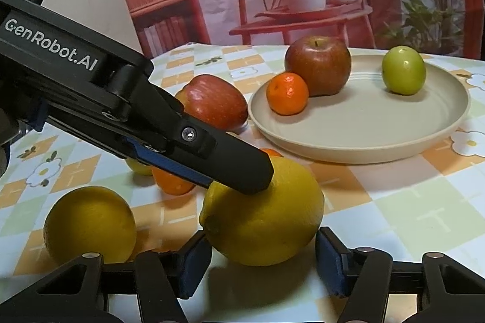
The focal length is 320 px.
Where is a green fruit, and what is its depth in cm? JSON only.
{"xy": [402, 63], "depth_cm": 26.8}
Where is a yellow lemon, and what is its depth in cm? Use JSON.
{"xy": [91, 217], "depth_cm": 16.2}
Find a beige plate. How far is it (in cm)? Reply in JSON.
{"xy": [364, 125], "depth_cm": 25.7}
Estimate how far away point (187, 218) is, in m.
0.213
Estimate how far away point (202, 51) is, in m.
0.612
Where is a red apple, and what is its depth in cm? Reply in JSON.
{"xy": [321, 59], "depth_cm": 28.4}
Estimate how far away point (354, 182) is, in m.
0.208
